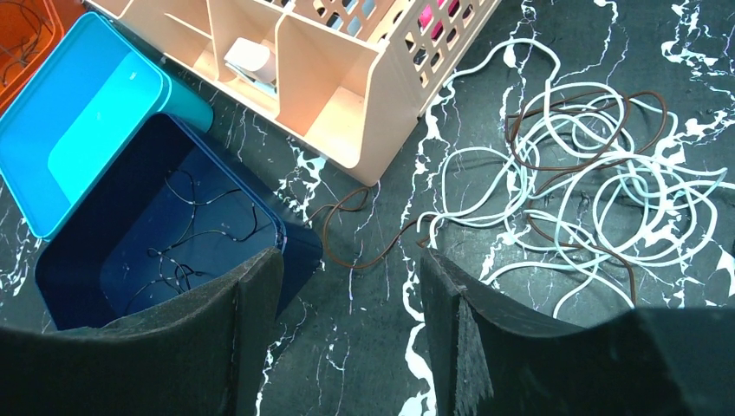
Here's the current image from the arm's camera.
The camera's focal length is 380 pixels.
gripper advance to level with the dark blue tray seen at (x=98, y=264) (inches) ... 4.5
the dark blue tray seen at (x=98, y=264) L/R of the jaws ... left
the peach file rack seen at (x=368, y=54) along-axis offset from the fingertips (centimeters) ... 13.3
